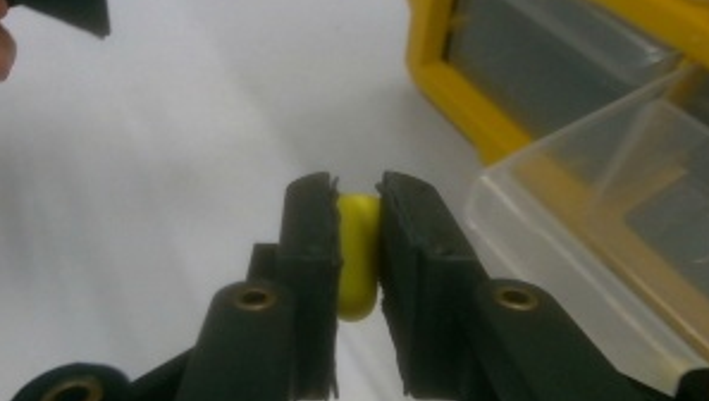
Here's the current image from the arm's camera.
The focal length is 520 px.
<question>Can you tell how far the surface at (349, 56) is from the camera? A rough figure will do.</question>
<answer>14 in</answer>
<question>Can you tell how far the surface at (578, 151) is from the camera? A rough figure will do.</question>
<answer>7 in</answer>
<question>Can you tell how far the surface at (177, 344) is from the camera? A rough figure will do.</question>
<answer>9 in</answer>
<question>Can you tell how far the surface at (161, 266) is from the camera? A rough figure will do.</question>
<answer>10 in</answer>
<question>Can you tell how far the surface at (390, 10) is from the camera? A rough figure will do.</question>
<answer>15 in</answer>
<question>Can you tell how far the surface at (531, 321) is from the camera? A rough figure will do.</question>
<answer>3 in</answer>
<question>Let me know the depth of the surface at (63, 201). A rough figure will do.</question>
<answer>10 in</answer>
